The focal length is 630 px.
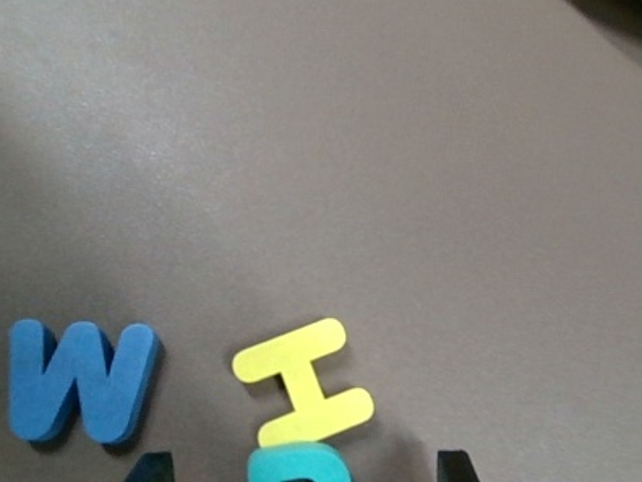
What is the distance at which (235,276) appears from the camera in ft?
0.605

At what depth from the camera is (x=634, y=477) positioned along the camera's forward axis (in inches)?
6.65

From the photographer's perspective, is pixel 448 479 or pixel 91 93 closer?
pixel 448 479

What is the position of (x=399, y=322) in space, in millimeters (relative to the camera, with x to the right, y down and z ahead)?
(23, 24, 181)

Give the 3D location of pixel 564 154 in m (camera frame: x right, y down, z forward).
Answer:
(0.079, -0.028, 0.199)

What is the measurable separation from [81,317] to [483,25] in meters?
0.160

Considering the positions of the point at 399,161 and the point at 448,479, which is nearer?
the point at 448,479

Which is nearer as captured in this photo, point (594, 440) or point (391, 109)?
point (594, 440)

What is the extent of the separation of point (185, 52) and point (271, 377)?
109 mm

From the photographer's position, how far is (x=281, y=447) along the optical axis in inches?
6.30

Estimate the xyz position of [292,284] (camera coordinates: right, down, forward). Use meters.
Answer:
(-0.008, 0.013, 0.184)

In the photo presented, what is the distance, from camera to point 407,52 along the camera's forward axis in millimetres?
209

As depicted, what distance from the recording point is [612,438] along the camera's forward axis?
172 millimetres

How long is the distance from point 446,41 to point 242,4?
0.230 feet

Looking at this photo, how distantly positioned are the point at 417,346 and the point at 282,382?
40 mm

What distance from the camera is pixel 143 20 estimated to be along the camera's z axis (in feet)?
0.691

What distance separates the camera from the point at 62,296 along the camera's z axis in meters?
0.182

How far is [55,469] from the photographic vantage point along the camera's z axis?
0.167 metres

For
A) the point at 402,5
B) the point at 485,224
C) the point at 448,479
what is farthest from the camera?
the point at 402,5

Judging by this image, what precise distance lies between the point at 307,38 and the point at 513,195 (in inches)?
3.36

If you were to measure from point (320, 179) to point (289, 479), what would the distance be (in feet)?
0.287

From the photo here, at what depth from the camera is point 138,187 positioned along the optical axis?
19.2cm

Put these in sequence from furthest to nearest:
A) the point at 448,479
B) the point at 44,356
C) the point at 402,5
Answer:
the point at 402,5
the point at 44,356
the point at 448,479
